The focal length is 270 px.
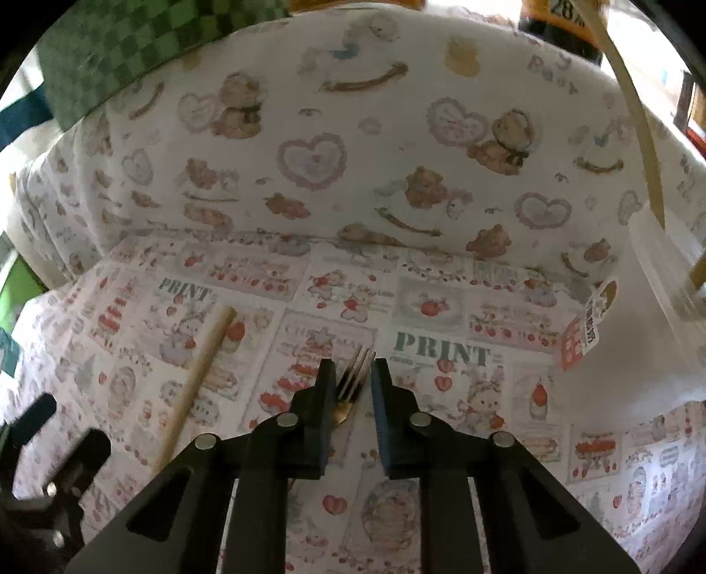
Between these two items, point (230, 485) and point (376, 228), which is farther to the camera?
point (376, 228)

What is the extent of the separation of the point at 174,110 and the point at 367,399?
0.621ft

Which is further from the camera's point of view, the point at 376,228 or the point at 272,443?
the point at 376,228

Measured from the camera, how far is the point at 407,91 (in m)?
0.091

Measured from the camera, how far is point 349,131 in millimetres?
112

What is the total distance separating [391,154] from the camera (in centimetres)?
11.9

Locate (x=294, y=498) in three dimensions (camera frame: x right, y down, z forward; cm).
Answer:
(-2.6, 9.0, 9.5)

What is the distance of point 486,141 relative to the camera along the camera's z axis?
0.101 meters

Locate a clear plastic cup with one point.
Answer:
(666, 282)

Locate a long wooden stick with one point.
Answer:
(194, 384)

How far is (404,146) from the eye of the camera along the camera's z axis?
115mm

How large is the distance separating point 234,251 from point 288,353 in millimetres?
94

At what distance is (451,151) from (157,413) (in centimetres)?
21.0

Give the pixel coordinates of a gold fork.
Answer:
(353,379)

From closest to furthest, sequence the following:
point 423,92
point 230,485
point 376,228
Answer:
point 230,485 < point 423,92 < point 376,228

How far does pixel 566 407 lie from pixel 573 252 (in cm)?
10.1

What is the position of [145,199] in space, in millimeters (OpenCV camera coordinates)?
(-167, -80, 160)

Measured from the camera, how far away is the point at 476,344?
13.7cm

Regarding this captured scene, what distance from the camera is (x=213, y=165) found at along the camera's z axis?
132 millimetres

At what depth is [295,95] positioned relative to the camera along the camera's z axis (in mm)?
98
